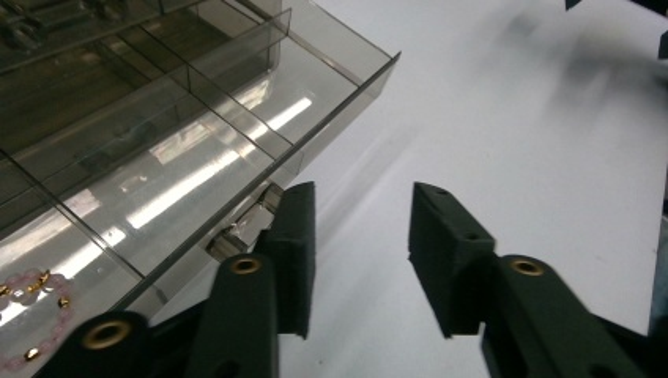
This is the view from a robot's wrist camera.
Operator: Is point column 415, row 55 or point column 147, row 169 the nearer one?
Robot: Point column 147, row 169.
Operator: Who is nearer to the camera, point column 230, row 292 or point column 637, row 177?
Robot: Point column 230, row 292.
Operator: depth of point column 117, row 120
Roughly is fine. Say it as you would aloud.
Robot: Sixteen centimetres.
Operator: Assess if point column 232, row 345 is at a larger distance from the camera than point column 640, row 218.
Robot: No.
Operator: Can you measure point column 637, row 177 to point column 232, row 345? Roughly is fine. Say it as you would aloud.
Robot: Thirty-two centimetres.
Operator: Quick check: how far is point column 117, row 120 from point column 147, row 169? Roughly is fine. Say it as you would aloud.
Robot: Three centimetres.
